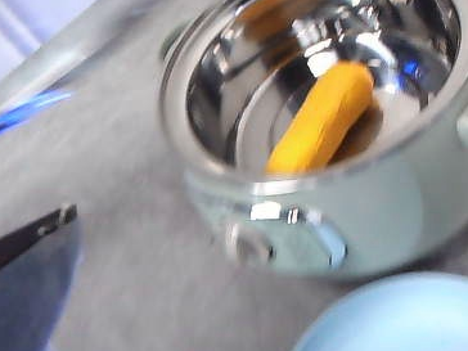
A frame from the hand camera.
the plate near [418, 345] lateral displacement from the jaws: right: 8.6 cm
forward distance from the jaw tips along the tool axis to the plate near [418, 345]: 18.1 cm
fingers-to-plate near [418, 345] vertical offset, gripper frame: down: 20.8 cm
